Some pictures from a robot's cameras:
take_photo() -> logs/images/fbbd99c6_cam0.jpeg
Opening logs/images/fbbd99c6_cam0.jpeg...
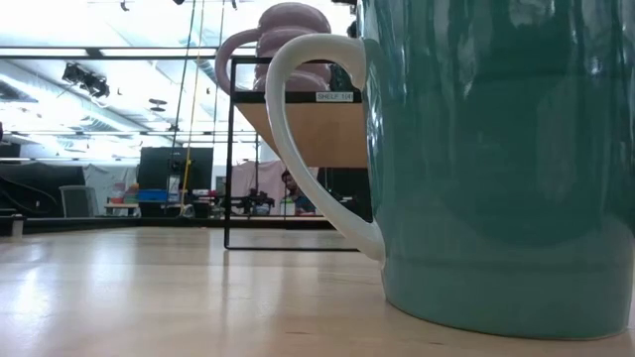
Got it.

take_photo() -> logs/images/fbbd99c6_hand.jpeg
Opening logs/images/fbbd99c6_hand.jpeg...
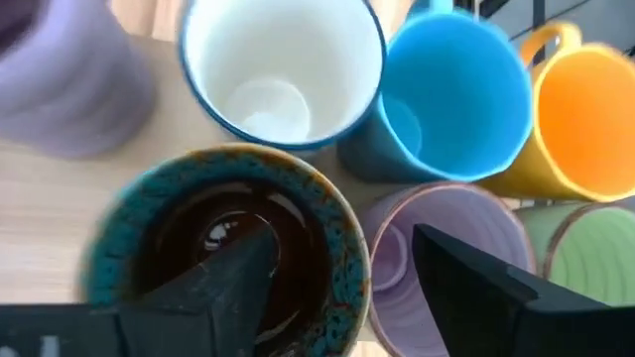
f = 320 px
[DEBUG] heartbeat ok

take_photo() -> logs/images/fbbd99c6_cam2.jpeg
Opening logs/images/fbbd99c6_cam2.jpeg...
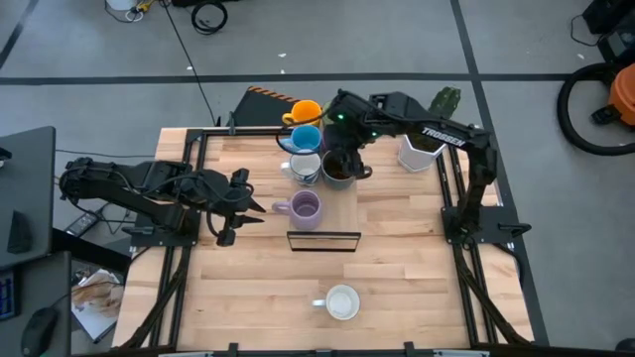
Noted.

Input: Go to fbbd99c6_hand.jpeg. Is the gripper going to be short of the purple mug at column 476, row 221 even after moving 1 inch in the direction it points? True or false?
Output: true
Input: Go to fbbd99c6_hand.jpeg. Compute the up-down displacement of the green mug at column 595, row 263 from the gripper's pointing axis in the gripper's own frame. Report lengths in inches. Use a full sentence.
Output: According to the wrist camera, the green mug at column 595, row 263 sits relative to the claw's center line at 1.9 inches down.
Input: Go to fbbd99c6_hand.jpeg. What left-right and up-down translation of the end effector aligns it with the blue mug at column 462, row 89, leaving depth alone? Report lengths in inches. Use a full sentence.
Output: To point right at the blue mug at column 462, row 89, I need to shift 3.2 inches right and 1.5 inches up.
